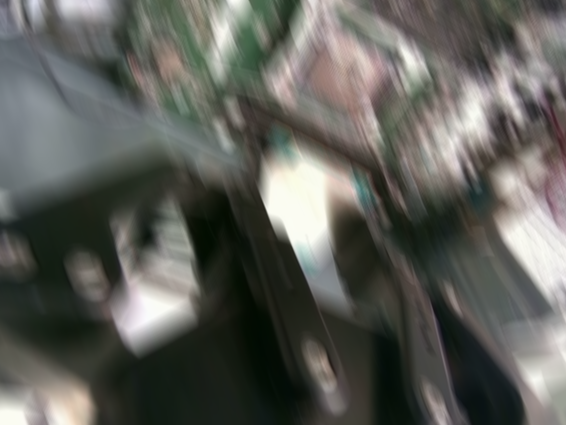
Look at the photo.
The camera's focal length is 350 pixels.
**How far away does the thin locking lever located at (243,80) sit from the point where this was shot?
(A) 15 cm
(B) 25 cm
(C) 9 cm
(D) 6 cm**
(B) 25 cm

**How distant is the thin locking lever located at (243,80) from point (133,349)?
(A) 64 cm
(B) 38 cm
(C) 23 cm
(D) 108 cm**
(C) 23 cm

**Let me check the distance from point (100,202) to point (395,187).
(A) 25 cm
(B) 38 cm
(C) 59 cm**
(A) 25 cm

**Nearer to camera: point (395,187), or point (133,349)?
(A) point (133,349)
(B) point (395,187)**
(A) point (133,349)

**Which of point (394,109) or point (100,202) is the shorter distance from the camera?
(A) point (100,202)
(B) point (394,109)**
(A) point (100,202)

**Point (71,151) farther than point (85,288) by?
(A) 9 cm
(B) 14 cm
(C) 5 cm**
(B) 14 cm

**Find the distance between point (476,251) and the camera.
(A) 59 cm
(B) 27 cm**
(B) 27 cm

